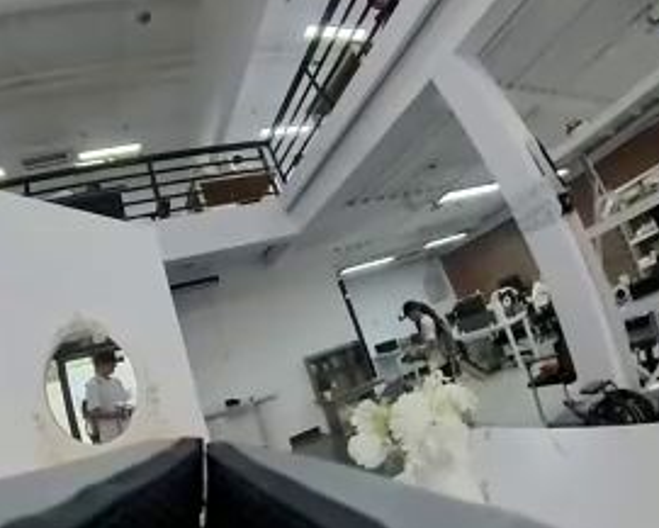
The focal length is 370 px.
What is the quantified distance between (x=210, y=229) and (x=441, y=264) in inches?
229.80

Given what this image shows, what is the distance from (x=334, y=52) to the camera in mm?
3658

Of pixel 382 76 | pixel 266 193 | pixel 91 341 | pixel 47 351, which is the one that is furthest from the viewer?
pixel 266 193

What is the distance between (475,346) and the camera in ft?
22.549

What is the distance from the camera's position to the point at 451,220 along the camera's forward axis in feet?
23.305

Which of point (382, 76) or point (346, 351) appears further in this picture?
point (346, 351)

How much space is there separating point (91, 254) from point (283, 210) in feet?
8.620

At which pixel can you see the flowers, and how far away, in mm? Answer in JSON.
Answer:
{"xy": [414, 429], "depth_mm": 413}

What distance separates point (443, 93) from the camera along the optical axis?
2256 mm

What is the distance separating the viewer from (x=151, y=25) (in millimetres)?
4620

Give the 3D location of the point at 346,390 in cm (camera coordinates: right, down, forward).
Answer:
(29.0, 176.6, 521.8)

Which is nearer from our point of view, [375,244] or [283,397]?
[283,397]

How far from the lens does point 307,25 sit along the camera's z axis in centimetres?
599.8

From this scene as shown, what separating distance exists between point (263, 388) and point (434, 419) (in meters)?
4.582

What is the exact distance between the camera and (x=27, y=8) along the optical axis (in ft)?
10.541

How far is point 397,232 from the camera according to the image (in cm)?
661.2

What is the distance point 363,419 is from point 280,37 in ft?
22.882

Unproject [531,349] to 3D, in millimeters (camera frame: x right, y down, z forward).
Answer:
(3350, 1341, 6102)
